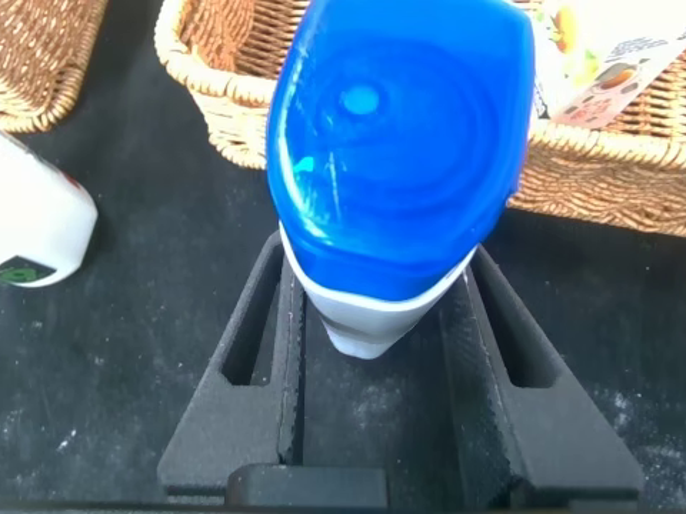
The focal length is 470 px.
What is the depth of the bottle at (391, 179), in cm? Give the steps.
True span ≈ 3.1 cm
Edge pixels: (267, 179), (518, 179)
Span in the image = 518 − 267 = 251 px
Depth = focal length × true span ÷ span in the image = 470 × 3.1 ÷ 251 = 5.8 cm
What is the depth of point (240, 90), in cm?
17.0
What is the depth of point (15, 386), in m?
0.21
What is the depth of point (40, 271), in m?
0.21
